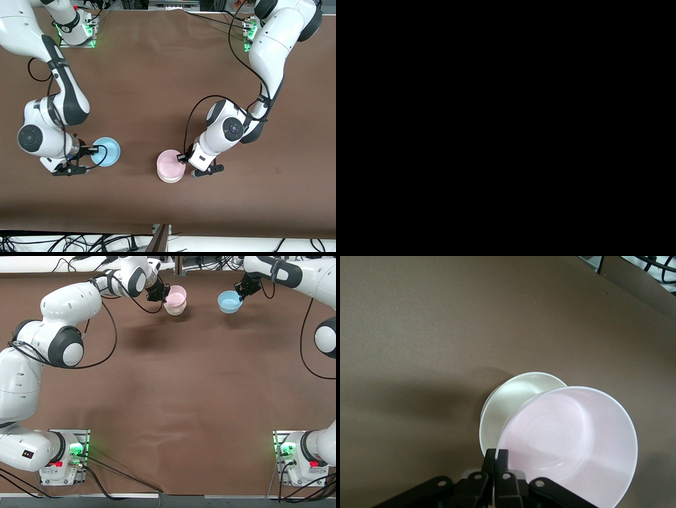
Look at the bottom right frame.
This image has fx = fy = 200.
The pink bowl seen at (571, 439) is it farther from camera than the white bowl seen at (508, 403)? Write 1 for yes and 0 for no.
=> 0
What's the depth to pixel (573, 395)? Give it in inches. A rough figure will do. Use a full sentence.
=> Pixel (573, 395) has a depth from the camera of 7 inches.
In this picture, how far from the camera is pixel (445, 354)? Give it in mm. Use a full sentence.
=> From where the picture was taken, pixel (445, 354) is about 210 millimetres away.
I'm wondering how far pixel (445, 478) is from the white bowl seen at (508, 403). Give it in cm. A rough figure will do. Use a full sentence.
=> The distance of the white bowl seen at (508, 403) from pixel (445, 478) is about 13 centimetres.
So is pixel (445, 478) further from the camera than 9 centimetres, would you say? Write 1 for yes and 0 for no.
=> 1
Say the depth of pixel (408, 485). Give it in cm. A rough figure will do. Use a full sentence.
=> The estimated depth of pixel (408, 485) from the camera is 21 centimetres.
